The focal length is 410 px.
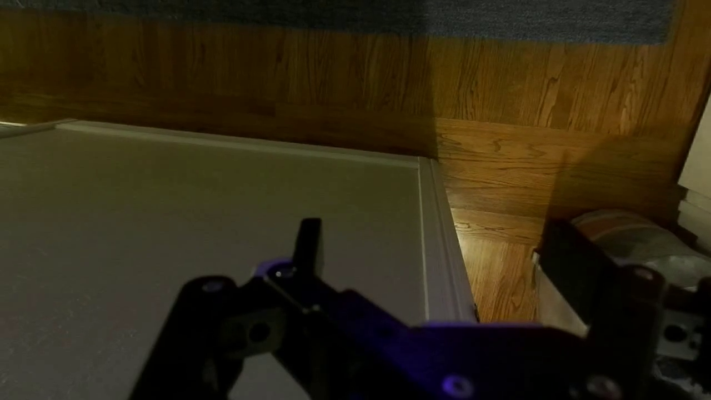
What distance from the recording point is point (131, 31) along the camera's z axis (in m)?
1.417

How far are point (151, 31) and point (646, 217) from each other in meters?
1.836

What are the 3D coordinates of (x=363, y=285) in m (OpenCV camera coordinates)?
(0.009, 0.123, 0.595)

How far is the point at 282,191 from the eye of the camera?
0.968 meters

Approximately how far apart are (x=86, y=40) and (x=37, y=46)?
8.04 inches

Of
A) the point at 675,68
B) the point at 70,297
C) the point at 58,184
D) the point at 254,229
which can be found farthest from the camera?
the point at 675,68

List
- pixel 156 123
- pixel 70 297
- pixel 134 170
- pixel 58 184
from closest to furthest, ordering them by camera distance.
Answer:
pixel 70 297, pixel 58 184, pixel 134 170, pixel 156 123

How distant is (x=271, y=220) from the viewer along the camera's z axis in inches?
31.23

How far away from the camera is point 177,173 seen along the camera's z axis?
3.431 feet

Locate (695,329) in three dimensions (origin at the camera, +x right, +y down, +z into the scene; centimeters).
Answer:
(9.3, 3.5, 11.2)

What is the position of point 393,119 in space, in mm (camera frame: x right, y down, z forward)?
(126, -284, 1414)

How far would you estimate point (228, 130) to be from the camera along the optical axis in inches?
58.90

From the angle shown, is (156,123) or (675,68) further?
(156,123)

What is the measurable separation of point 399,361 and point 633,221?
5.148 ft

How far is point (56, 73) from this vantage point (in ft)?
4.941

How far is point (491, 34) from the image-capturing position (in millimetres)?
1271

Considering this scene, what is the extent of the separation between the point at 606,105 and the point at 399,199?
83.8 cm

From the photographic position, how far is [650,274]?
0.116m

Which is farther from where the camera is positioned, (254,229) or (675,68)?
(675,68)

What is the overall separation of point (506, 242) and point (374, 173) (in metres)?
0.641

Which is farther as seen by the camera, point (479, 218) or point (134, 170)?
point (479, 218)

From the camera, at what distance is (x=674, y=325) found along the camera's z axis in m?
0.114

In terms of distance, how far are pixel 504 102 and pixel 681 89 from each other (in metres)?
0.534
